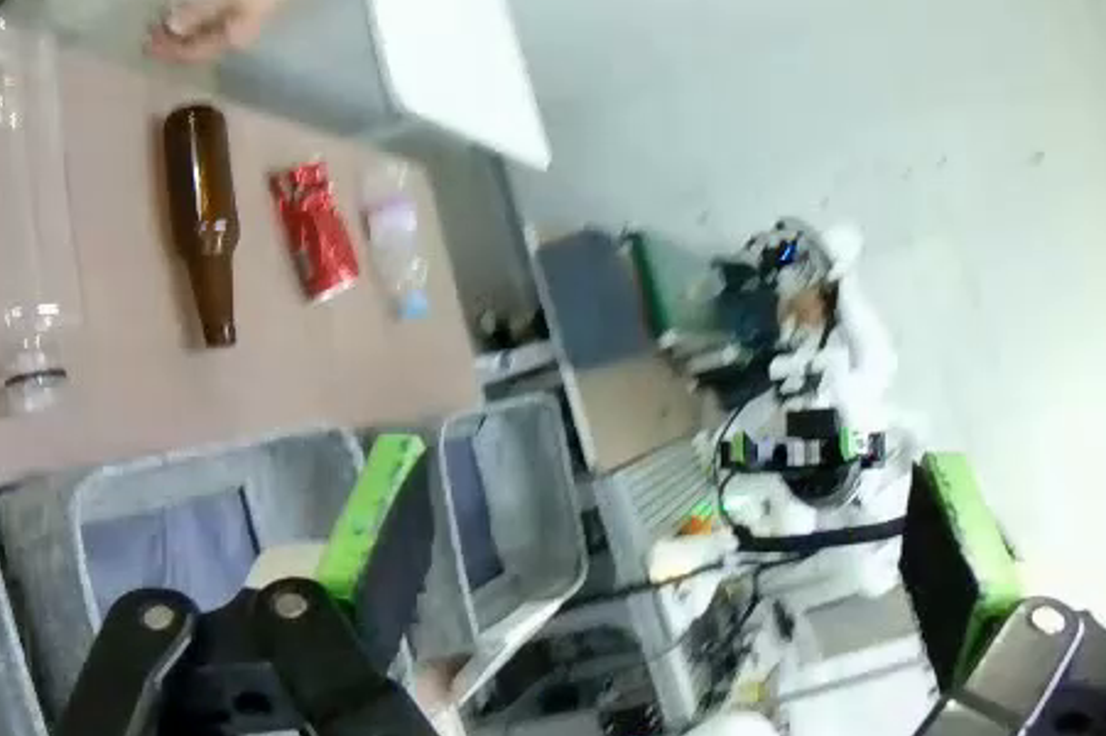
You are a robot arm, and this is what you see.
<question>What's the actual width across the red can? (in mm)</question>
<answer>About 59 millimeters, judging by the image.</answer>
<question>At what distance from the camera does the red can appear? (in mm)</question>
<answer>The red can sits about 791 millimeters away.</answer>
<question>What is the true length of the red can, not its size in pixels? (in mm)</question>
<answer>Probably 123 millimeters.</answer>
